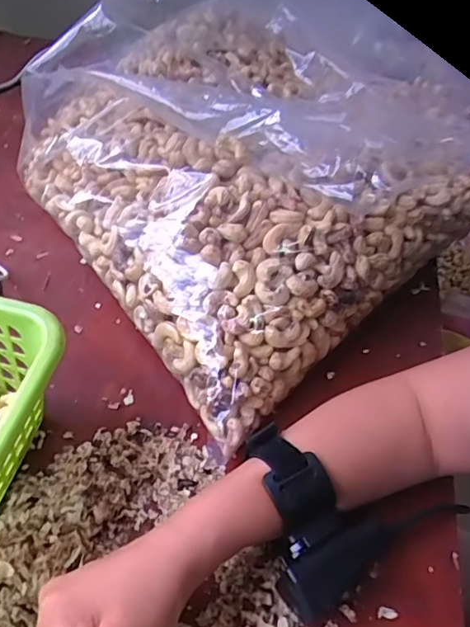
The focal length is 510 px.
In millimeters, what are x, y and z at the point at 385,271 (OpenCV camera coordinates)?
(126, -35, 435)

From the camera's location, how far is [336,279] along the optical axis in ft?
1.33

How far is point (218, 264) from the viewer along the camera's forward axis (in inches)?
15.65

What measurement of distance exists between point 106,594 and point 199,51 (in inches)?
20.94

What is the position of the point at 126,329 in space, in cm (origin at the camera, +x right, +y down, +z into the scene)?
(-10.0, 1.5, 46.8)

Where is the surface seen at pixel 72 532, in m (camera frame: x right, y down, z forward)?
(-0.104, 0.141, 0.322)

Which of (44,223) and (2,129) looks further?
(2,129)

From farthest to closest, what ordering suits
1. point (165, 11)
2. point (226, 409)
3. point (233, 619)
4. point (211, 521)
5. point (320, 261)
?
point (165, 11) > point (320, 261) > point (226, 409) > point (233, 619) > point (211, 521)

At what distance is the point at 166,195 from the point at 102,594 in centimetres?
30.0

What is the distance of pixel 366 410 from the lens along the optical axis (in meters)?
0.33

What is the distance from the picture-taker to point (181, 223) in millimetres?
406

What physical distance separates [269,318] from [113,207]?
18.1cm

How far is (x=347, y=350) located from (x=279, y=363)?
96 millimetres

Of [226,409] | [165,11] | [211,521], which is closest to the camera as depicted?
[211,521]

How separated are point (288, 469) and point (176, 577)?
87 millimetres

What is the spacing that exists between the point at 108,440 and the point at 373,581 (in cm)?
20.6

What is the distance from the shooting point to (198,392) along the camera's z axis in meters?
0.38

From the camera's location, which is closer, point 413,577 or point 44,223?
point 413,577

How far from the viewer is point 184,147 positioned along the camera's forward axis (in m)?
0.46

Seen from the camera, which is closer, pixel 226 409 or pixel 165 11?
pixel 226 409

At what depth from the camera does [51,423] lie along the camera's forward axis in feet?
1.28

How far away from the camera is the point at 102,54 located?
52.5cm

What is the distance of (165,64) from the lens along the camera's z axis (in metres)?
0.58
